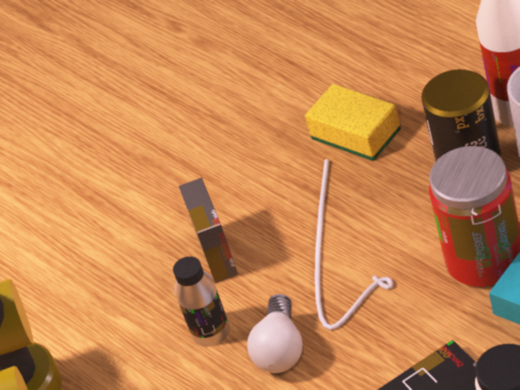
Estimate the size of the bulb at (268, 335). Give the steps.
Actual size ≈ 5.1 cm
Opposite edges: (247, 341), (295, 328)
Apparent size = √((295 - 247)² + (341 - 328)²) = 50 px
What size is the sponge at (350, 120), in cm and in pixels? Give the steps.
Actual size ≈ 9.9 cm
Opposite edges: (312, 107), (393, 136)
Apparent size = √((393 - 312)² + (136 - 107)²) = 86 px
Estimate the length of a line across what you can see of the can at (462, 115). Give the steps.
Actual size ≈ 7.3 cm
Opposite edges: (426, 122), (493, 110)
Apparent size = √((493 - 426)² + (122 - 110)²) = 68 px
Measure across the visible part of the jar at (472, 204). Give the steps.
Actual size ≈ 15.1 cm
Opposite edges: (462, 147), (488, 285)
Apparent size = √((488 - 462)² + (285 - 147)²) = 140 px
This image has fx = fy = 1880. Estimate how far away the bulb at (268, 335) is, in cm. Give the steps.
Depth = focal length × actual size / apparent size = 1880 × 5.1 / 50 = 191.8 cm
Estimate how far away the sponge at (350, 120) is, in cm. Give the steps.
Depth = focal length × actual size / apparent size = 1880 × 9.9 / 86 = 216.4 cm
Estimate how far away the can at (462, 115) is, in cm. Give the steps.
Depth = focal length × actual size / apparent size = 1880 × 7.3 / 68 = 201.8 cm
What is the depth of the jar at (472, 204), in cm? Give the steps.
Depth = focal length × actual size / apparent size = 1880 × 15.1 / 140 = 202.8 cm
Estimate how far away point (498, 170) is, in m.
1.902
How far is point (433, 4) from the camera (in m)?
2.309
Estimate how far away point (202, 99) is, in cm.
228.1
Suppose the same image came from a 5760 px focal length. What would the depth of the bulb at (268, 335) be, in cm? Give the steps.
Depth = focal length × actual size / apparent size = 5760 × 5.1 / 50 = 587.5 cm
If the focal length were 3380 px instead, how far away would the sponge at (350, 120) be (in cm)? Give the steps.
Depth = focal length × actual size / apparent size = 3380 × 9.9 / 86 = 389.1 cm
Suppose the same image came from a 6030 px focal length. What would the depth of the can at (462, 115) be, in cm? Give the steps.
Depth = focal length × actual size / apparent size = 6030 × 7.3 / 68 = 647.3 cm
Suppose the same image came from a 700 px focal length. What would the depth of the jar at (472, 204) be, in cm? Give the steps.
Depth = focal length × actual size / apparent size = 700 × 15.1 / 140 = 75.5 cm
